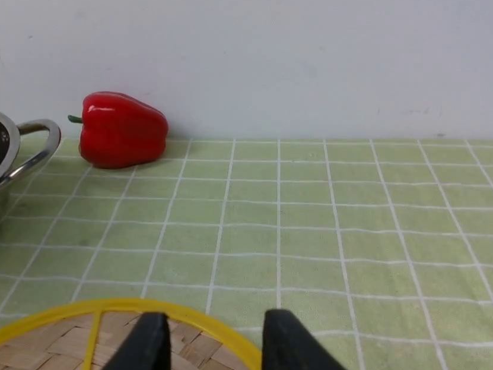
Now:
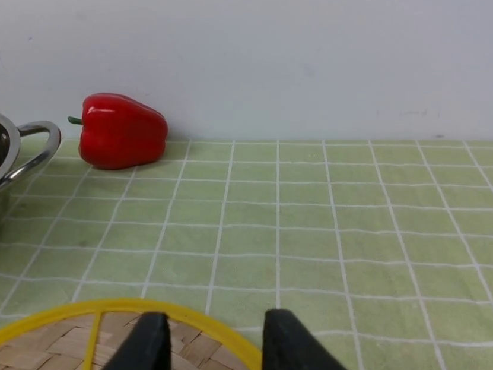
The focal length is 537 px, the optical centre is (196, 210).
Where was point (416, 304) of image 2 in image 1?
[418, 304]
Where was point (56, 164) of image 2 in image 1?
[55, 163]
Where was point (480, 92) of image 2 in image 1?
[481, 90]
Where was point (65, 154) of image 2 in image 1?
[65, 152]
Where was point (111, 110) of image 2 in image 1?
[111, 109]
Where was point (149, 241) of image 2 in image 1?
[149, 240]
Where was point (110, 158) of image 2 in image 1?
[110, 157]
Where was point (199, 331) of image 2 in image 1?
[199, 331]
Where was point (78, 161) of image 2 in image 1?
[78, 160]
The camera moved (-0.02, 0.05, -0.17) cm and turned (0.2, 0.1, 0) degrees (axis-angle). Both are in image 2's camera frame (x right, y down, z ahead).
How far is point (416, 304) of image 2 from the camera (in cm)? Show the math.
In image 1: (418, 304)
Lens distortion: small
Corrected for the turn = (418, 304) rotated by (-0.2, -0.1, 0) degrees = (417, 306)
Disparity in y = 306 - 304 = 2 px, too small to triangulate
Depth ≈ 36.2 cm
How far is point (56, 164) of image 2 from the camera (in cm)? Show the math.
In image 1: (55, 163)
Lens distortion: small
Corrected for the turn = (55, 163) rotated by (-0.2, -0.1, 0) degrees = (54, 165)
Disparity in x = 54 - 56 = -2 px, too small to triangulate
Depth ≈ 58.0 cm
